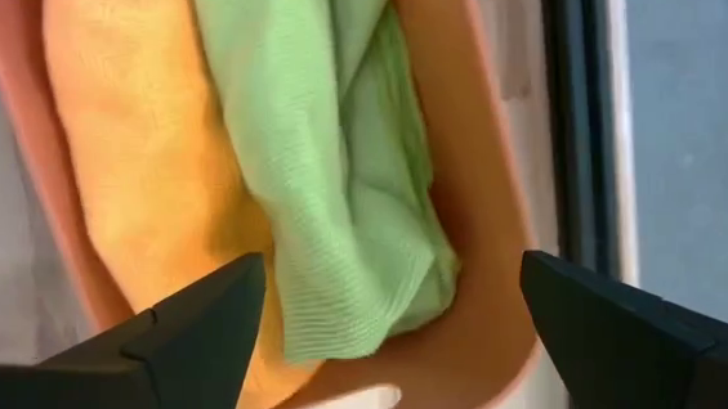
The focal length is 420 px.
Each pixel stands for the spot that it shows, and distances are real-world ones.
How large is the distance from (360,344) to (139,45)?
0.373ft

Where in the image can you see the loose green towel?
(340,161)

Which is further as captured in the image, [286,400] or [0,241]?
[0,241]

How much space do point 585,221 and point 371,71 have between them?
0.408ft

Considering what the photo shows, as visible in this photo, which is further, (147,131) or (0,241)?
(0,241)

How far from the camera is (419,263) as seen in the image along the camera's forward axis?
0.13 meters

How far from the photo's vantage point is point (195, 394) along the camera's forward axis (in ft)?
0.23

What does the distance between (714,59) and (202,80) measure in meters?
0.24

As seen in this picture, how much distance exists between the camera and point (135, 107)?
0.13m

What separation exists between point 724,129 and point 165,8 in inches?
10.19

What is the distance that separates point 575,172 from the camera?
0.19 metres

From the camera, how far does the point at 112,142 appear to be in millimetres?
131

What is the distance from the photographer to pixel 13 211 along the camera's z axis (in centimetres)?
18.4

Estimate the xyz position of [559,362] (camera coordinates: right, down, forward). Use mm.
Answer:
(43, 35, 92)

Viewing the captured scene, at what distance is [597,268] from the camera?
0.20m

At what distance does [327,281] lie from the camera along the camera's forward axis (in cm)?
12.5

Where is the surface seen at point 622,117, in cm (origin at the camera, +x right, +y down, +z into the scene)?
(11.8, -4.0, 19.0)

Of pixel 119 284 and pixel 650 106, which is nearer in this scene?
pixel 119 284
